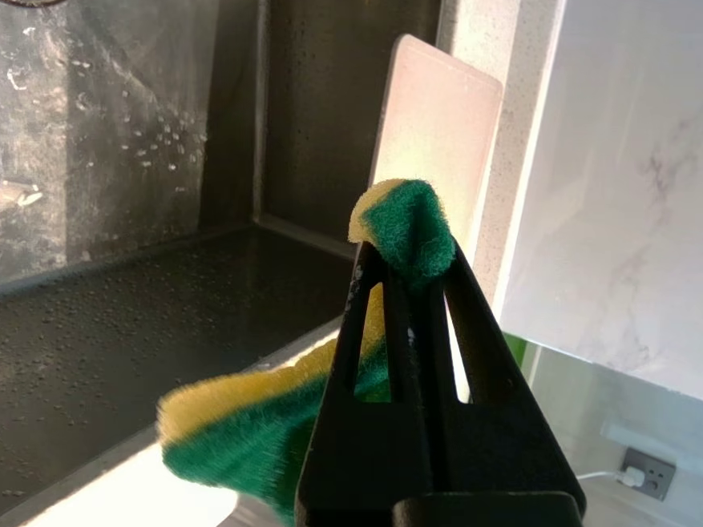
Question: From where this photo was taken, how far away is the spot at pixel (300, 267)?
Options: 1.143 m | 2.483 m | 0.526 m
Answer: 0.526 m

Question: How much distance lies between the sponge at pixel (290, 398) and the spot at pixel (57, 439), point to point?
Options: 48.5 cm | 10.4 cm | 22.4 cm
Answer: 22.4 cm

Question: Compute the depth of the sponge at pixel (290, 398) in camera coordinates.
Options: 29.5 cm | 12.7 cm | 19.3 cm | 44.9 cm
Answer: 12.7 cm

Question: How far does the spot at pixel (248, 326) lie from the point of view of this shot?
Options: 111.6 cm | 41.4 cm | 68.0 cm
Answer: 41.4 cm

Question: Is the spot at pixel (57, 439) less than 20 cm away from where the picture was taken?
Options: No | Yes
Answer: No

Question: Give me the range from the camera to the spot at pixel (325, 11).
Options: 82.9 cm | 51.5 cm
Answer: 51.5 cm

